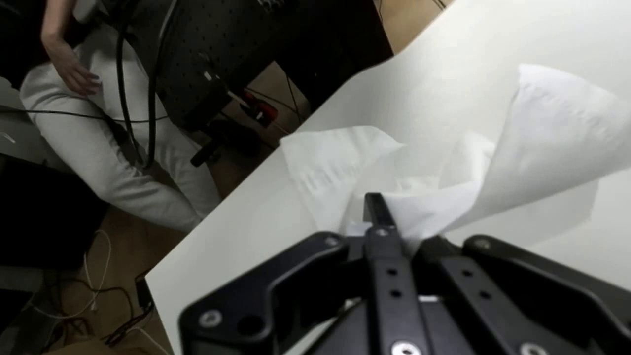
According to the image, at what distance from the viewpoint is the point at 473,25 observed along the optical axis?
19.46 inches

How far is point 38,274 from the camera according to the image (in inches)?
69.01

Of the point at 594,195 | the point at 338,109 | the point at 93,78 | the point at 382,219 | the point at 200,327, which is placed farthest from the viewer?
the point at 93,78

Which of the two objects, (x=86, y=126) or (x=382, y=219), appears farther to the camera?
(x=86, y=126)

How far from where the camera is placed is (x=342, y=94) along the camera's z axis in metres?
0.550

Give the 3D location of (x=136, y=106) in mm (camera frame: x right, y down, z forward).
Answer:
(-538, -216, 1079)

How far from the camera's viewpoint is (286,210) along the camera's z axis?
53.3 cm

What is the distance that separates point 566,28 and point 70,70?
1216mm

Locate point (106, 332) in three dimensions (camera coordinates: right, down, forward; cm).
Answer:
(-92.9, 67.6, 159.5)

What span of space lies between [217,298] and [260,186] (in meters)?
0.475

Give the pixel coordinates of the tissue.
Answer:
(552, 137)

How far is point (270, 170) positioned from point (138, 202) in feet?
2.942

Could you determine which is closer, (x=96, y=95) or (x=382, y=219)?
(x=382, y=219)

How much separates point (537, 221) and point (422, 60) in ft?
0.849

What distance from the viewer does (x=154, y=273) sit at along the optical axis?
59.7 centimetres

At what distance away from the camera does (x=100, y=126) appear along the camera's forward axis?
3.981 ft

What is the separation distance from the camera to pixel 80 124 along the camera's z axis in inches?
46.03

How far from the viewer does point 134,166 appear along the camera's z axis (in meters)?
1.318
